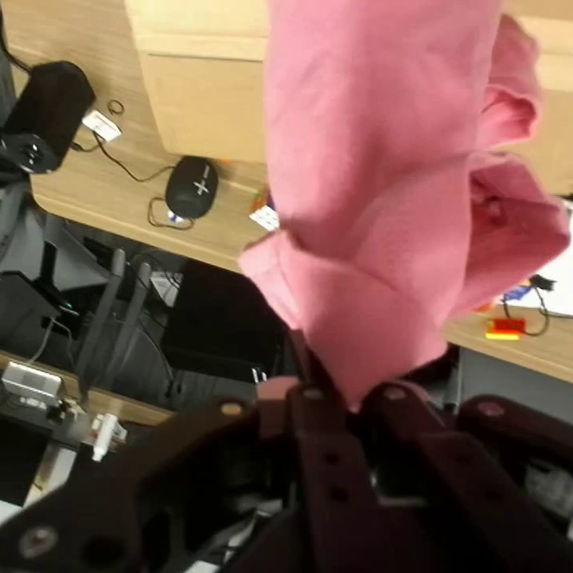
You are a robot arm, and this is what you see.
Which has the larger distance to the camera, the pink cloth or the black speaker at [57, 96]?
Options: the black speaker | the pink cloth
the black speaker
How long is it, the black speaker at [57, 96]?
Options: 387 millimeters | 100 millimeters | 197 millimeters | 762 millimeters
197 millimeters
